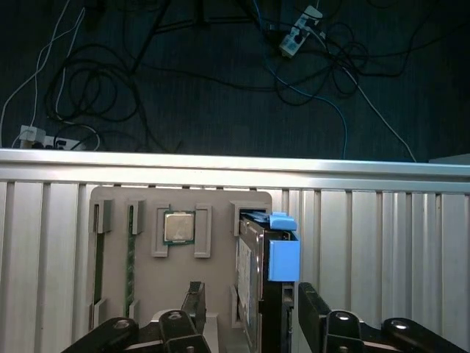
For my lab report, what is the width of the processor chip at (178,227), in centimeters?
Close to 3 centimeters.
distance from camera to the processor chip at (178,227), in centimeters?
32 centimeters or so.
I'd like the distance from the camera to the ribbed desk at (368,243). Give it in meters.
It's roughly 0.35 meters from the lens.
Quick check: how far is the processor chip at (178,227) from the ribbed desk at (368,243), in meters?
Just about 0.23 meters.
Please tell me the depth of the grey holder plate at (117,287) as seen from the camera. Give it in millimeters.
About 322 millimeters from the camera.
